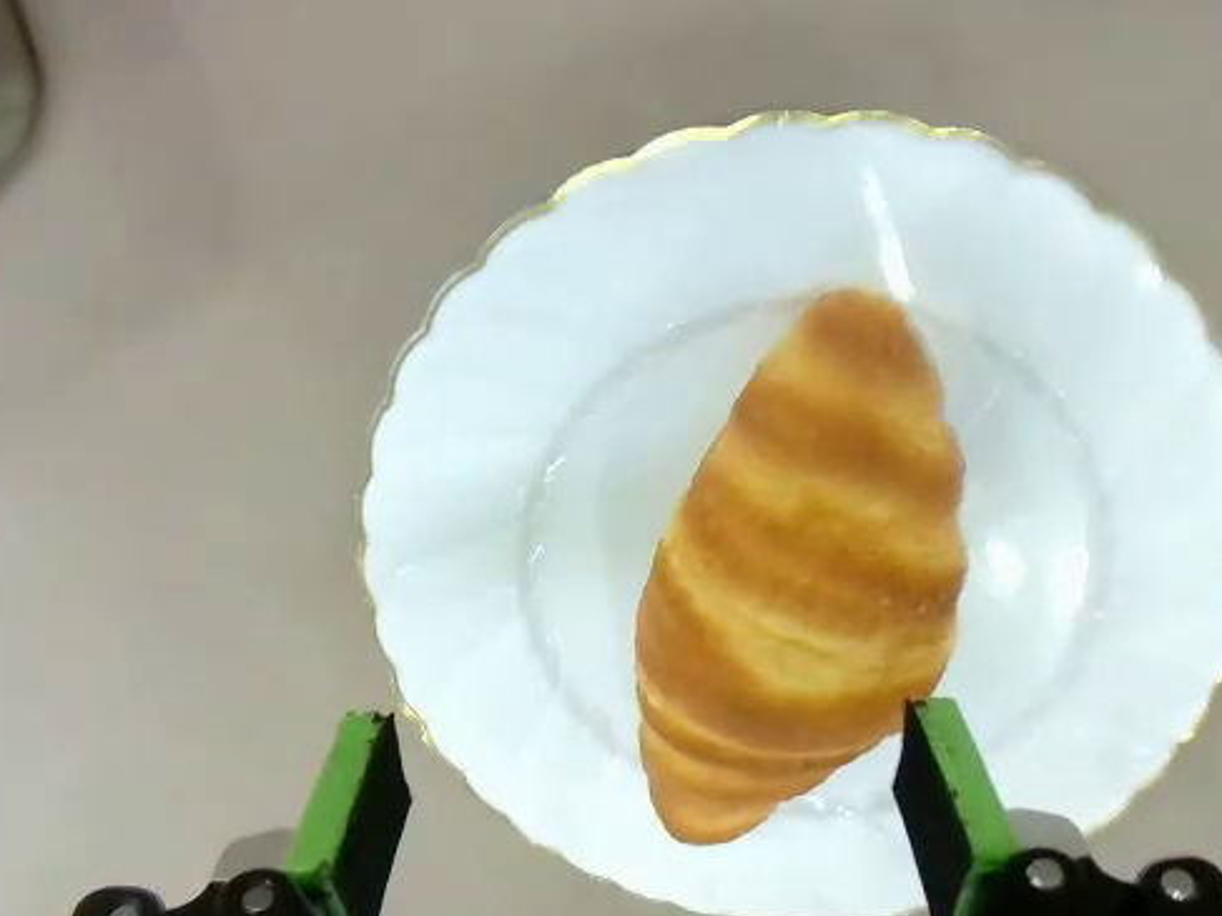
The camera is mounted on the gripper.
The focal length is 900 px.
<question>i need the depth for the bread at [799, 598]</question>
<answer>about 16.7 cm</answer>
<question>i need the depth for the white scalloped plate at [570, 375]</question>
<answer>about 19.3 cm</answer>
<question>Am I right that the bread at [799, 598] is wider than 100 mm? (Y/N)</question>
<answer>N</answer>
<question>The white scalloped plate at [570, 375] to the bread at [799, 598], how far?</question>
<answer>about 6.8 cm</answer>
